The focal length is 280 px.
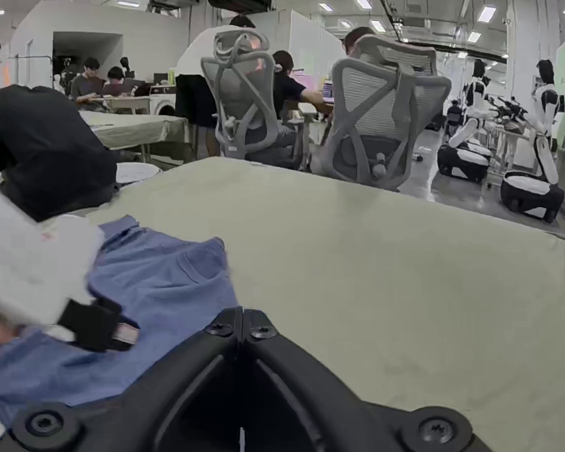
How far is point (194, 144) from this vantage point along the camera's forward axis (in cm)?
212.1

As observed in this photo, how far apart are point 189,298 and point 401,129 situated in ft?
3.455

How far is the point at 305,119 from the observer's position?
1344 mm

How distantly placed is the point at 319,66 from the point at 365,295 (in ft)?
24.229

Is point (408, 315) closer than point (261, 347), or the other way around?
point (261, 347)

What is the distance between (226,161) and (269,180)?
309 mm

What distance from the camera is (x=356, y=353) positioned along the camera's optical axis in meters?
0.364

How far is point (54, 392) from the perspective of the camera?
0.208 metres

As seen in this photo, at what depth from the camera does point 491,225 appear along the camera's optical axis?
2.557ft

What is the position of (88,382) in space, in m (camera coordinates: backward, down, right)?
(-0.232, 0.181, -0.202)

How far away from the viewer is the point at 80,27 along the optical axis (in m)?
3.838

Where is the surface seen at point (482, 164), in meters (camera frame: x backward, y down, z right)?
(-2.881, -0.653, 2.482)

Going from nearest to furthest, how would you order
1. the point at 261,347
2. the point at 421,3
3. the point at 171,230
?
1. the point at 261,347
2. the point at 171,230
3. the point at 421,3

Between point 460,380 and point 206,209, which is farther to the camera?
point 206,209

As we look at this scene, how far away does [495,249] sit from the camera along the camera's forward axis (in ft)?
2.100

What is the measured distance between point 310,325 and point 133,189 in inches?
28.85

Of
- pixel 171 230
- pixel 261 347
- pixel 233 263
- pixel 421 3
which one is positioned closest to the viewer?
pixel 261 347

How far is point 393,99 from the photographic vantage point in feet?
3.099

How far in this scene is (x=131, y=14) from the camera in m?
4.618

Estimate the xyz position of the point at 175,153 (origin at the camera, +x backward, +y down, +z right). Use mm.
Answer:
(-2107, -573, -860)

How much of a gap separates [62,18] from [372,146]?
21.663ft

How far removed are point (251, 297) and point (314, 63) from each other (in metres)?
7.248

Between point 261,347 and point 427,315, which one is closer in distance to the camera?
point 261,347
